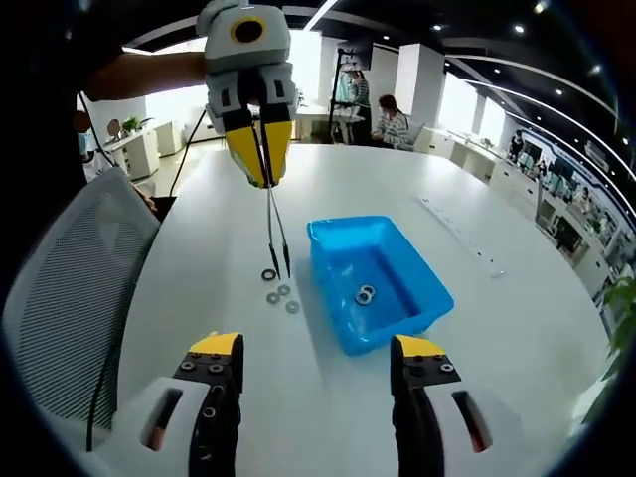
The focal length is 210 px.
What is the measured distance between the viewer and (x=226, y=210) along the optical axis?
1.215 feet

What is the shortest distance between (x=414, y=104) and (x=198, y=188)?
4.287m

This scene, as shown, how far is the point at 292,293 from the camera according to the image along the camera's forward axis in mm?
244

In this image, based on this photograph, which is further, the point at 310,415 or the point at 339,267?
the point at 339,267

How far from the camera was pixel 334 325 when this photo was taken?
213 millimetres

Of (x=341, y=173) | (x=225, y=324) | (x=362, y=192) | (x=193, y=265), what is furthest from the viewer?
(x=341, y=173)

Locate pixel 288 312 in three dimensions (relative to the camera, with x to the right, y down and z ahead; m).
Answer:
(-0.034, 0.077, 0.222)

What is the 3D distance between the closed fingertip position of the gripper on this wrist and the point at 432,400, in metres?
0.078

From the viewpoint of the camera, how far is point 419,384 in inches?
3.22

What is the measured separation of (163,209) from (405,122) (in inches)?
88.29

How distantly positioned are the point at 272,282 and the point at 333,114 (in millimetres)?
2172

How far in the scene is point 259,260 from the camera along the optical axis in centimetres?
27.9

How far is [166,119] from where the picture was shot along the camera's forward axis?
289.0cm

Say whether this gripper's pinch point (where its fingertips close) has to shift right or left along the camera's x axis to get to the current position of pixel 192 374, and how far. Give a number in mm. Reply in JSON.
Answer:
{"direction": "left", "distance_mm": 75}

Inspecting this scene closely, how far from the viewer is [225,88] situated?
130mm

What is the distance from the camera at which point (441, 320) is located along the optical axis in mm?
221

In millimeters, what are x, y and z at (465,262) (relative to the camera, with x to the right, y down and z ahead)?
(261, 35, 309)

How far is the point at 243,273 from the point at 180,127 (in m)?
4.687

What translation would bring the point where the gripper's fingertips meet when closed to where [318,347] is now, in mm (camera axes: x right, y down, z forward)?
(-5, 43, 68)

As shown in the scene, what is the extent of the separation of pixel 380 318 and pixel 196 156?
3801 millimetres

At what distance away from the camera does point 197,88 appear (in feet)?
9.166

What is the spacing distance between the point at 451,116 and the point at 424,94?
0.988 meters

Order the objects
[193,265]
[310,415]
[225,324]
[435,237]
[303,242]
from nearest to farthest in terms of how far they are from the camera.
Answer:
[310,415]
[225,324]
[193,265]
[303,242]
[435,237]

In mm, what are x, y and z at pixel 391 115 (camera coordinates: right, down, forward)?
(754, -1339, 1828)

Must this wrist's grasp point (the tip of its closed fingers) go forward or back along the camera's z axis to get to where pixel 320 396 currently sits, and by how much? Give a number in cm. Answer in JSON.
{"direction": "forward", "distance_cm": 2.8}

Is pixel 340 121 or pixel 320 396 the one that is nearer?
pixel 320 396
